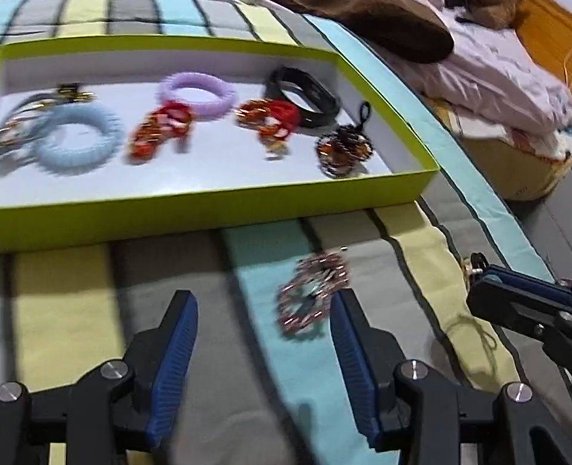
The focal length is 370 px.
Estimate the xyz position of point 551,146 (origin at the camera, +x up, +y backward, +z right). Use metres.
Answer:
(0.224, -0.828, 0.761)

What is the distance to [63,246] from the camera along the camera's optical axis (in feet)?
0.470

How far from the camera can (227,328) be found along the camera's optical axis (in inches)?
6.05

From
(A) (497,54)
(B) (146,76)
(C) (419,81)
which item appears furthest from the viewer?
(A) (497,54)

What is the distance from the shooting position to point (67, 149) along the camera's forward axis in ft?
0.570

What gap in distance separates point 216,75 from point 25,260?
0.200m

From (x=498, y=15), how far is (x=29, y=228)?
1.694 m

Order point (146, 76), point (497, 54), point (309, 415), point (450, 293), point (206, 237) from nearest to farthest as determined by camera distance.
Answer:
1. point (309, 415)
2. point (206, 237)
3. point (450, 293)
4. point (146, 76)
5. point (497, 54)

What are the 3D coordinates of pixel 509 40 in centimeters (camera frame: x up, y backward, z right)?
(76.3, -116.2, 94.3)

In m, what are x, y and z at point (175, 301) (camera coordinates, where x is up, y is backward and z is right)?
(-0.022, -0.110, -0.034)

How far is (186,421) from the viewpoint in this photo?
0.123 metres

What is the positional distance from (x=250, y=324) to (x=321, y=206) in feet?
0.257

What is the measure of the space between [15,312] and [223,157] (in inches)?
5.64

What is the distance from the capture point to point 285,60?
0.284 m

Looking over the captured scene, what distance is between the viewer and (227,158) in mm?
214

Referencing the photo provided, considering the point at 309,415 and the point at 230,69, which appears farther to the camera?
the point at 230,69

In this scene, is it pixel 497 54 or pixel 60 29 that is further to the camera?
pixel 497 54

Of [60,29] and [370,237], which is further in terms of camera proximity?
[60,29]

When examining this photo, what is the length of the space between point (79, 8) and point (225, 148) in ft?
0.814

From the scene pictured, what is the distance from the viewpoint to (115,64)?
22.3 cm

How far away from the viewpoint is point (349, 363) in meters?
0.095

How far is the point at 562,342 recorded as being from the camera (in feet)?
0.378
